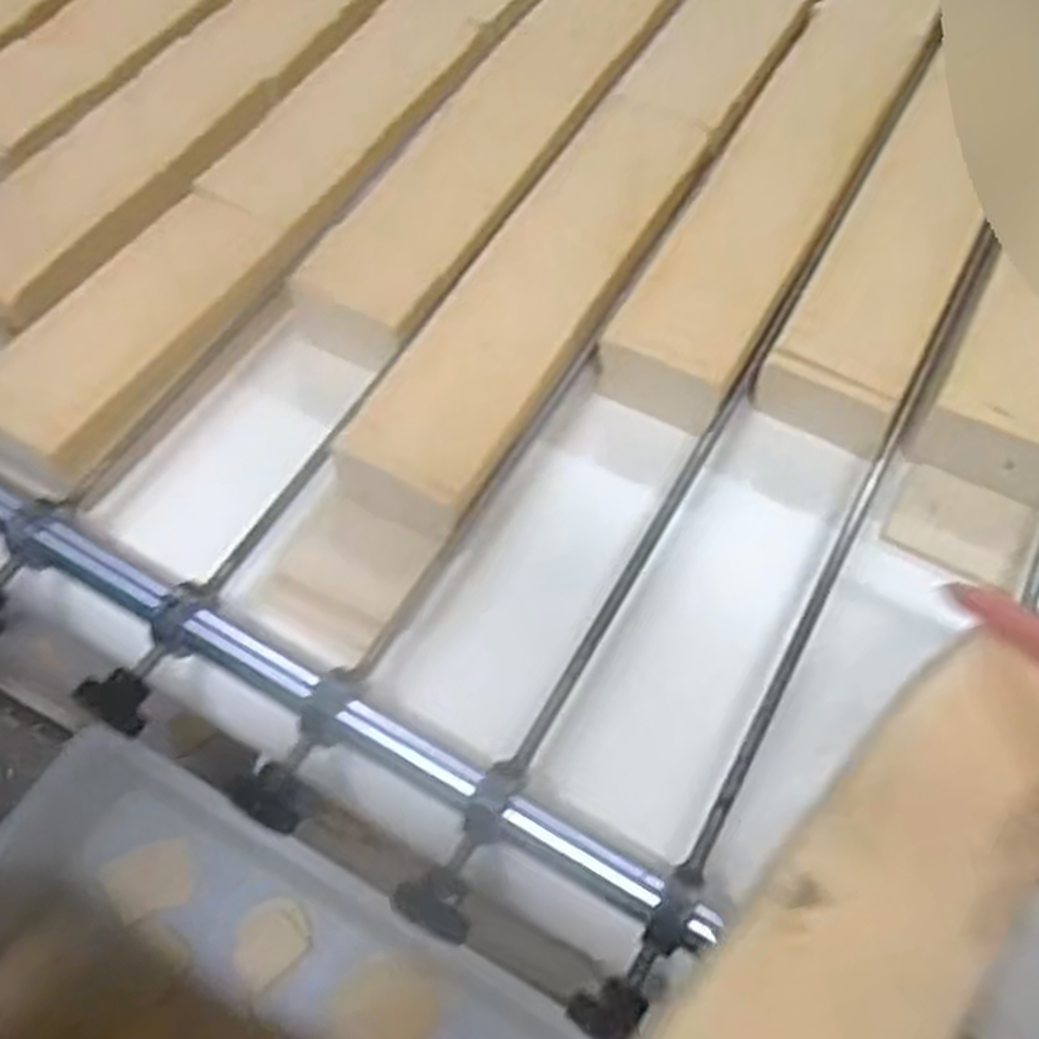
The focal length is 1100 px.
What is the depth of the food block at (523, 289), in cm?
66.9
